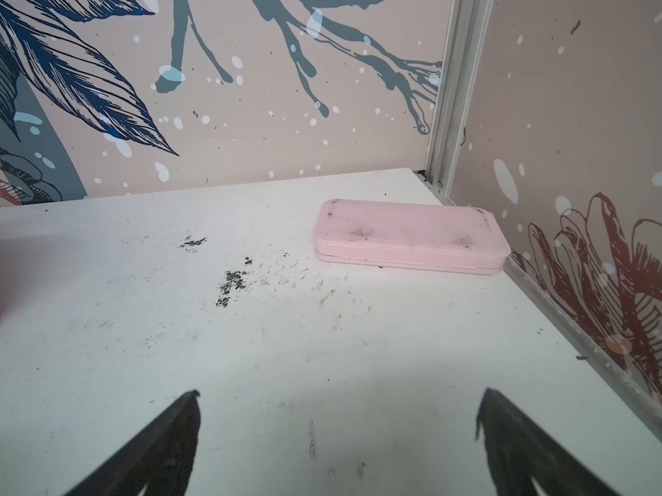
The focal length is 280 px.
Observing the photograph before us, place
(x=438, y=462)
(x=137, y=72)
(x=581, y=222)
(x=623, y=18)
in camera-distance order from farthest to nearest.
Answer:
1. (x=137, y=72)
2. (x=581, y=222)
3. (x=623, y=18)
4. (x=438, y=462)

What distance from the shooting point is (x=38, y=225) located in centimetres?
38.2

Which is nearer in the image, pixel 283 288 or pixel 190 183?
pixel 283 288

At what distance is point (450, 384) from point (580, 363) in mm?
109

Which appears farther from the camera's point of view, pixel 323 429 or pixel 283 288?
pixel 283 288

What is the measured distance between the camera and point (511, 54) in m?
0.33

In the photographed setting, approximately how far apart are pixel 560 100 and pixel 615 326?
0.697 feet

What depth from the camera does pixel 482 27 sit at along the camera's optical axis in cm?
36.4

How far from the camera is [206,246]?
0.34 meters

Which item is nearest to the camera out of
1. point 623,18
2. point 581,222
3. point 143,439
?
point 143,439

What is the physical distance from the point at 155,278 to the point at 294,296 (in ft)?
0.49

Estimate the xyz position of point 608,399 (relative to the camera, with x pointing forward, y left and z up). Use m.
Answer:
(0.195, -0.198, -0.101)

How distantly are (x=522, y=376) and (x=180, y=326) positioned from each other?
0.28 meters

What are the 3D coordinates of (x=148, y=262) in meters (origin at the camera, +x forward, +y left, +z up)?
(0.321, 0.200, -0.015)

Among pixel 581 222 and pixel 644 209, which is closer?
pixel 644 209

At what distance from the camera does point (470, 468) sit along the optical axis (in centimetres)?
16.9

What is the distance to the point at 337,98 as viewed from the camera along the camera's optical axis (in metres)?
0.43

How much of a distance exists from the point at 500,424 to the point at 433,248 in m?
0.21

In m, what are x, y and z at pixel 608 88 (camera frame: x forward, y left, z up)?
(0.228, -0.236, 0.127)

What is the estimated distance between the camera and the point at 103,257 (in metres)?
0.33

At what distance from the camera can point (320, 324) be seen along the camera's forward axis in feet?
0.82

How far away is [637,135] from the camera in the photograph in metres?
0.21

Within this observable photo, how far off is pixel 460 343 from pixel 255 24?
426mm
